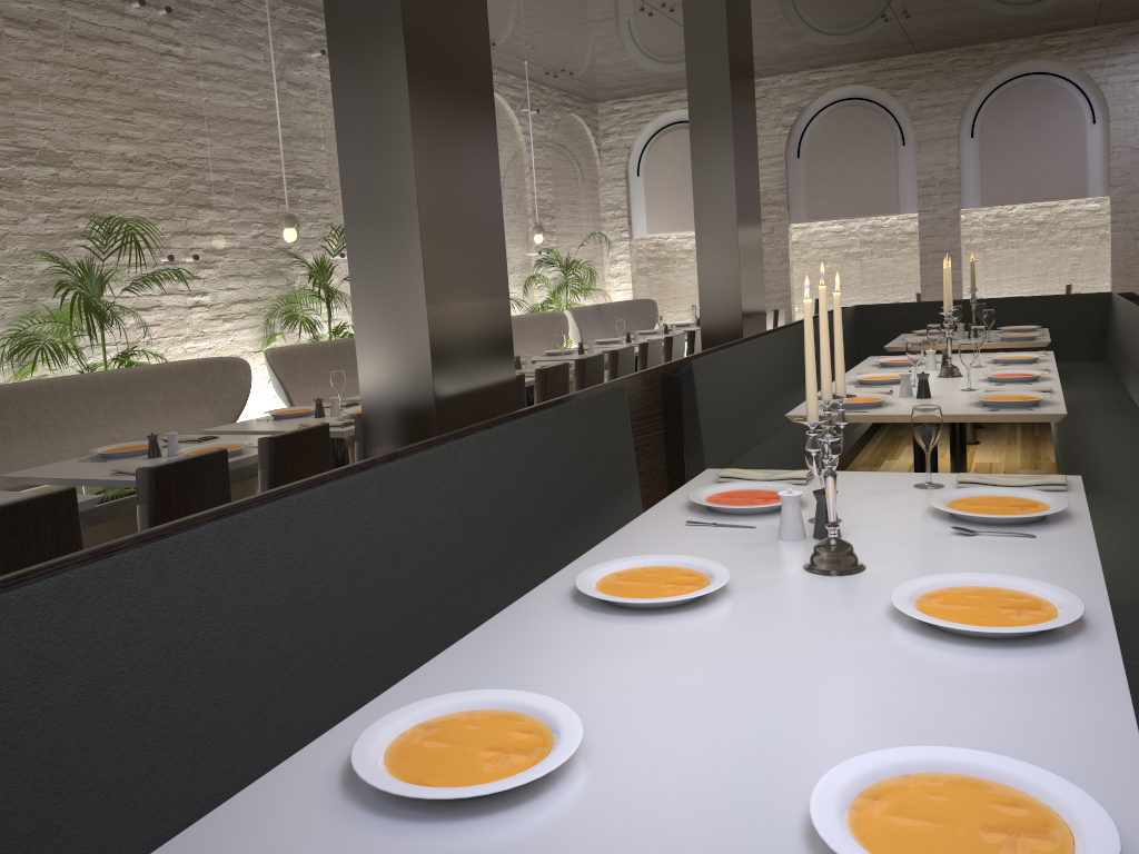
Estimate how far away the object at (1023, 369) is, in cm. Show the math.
Edge pixels: (992, 369), (1049, 369)
Physical size ≈ 30.2 cm
Size in pixels = 1049 − 992 = 57 px
Focal length ≈ 990 px
Distance from the camera = focal length × physical size ÷ size in pixels = 990 × 30.2 ÷ 57 = 524.5 cm
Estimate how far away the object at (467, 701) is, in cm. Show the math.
Edge pixels: (351, 761), (582, 727)
Physical size ≈ 32.5 cm
Size in pixels = √((582 − 351)² + (761 − 727)²) = 233 px
Distance from the camera = focal length × physical size ÷ size in pixels = 990 × 32.5 ÷ 233 = 138.1 cm
